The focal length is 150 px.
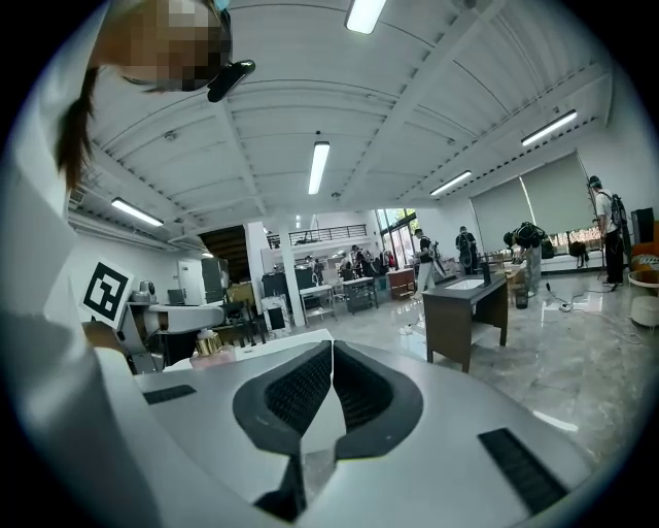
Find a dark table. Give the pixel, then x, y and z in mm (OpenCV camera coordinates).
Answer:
[469,310], at (927, 322, 844)

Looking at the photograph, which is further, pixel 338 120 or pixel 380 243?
pixel 380 243

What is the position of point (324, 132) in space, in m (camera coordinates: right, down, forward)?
(-0.126, -1.753, 1.696)

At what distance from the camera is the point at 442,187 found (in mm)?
3035

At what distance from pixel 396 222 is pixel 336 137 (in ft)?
13.75

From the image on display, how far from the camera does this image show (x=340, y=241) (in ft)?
18.04

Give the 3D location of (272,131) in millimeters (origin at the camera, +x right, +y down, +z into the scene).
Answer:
(-765, -1639, 1492)

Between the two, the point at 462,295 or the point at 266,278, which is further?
the point at 266,278

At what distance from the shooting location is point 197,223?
2.88 metres

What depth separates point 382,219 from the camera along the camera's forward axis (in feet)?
18.24

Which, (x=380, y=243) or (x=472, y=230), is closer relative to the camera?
(x=472, y=230)

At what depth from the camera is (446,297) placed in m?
1.03

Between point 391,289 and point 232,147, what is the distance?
4.43m

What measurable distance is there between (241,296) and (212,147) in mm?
2897

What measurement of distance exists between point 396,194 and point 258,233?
432.0 cm

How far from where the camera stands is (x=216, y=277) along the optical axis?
10.584 ft

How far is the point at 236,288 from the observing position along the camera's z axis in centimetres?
317.8

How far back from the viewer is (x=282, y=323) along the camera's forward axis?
2.90 metres
